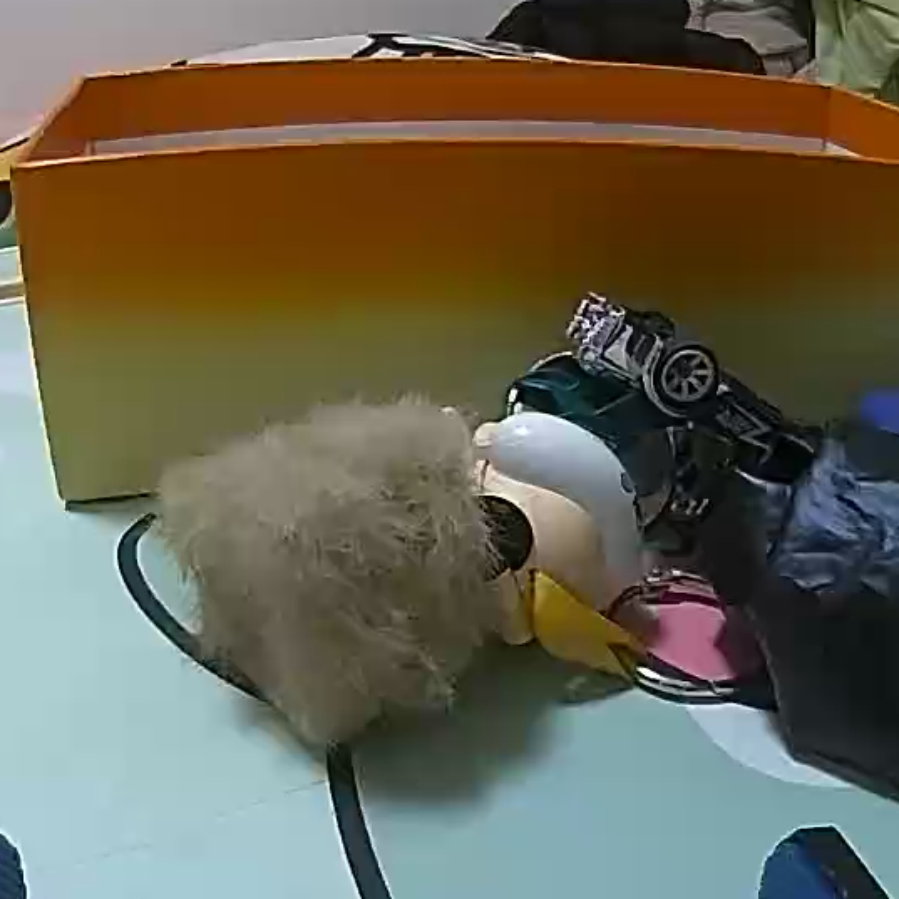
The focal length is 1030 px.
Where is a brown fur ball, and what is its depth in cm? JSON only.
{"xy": [330, 539], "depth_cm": 12.0}
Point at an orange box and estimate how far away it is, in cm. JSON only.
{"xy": [246, 245], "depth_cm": 16.8}
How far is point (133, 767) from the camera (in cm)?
13.9
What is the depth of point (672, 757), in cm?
14.1
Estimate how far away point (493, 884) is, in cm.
12.4
